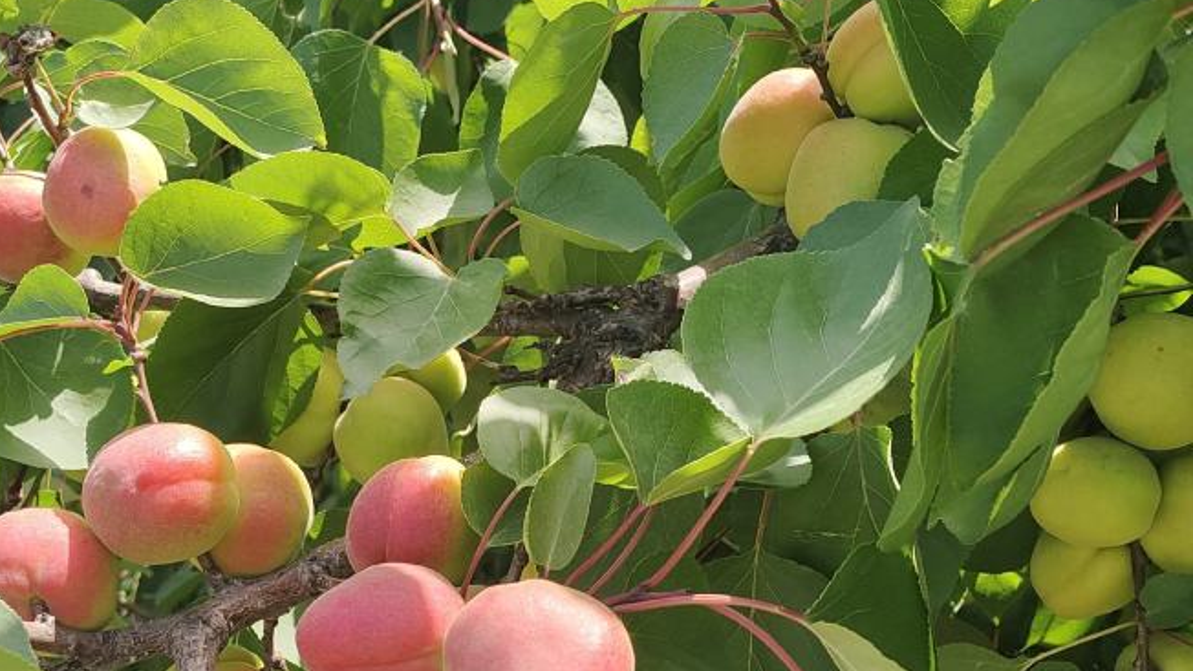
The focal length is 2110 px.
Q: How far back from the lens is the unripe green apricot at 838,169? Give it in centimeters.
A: 59.8
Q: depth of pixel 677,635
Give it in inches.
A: 23.9
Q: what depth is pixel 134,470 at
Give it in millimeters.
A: 584
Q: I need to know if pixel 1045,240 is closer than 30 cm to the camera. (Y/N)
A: N
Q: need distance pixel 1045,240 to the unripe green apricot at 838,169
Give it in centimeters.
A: 10.1
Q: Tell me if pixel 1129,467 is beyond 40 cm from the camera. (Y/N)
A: Y
